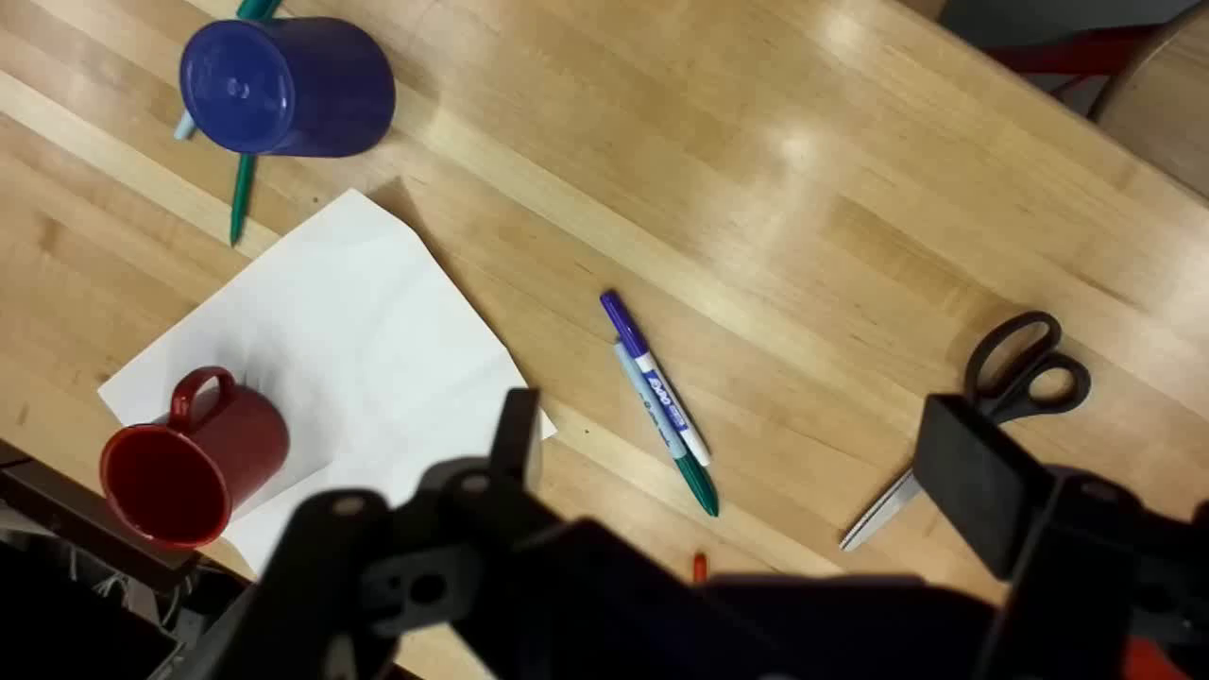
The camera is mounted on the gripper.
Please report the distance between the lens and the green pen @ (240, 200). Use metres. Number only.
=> 0.452
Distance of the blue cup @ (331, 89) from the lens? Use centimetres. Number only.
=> 36.1
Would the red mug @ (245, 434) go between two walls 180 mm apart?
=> yes
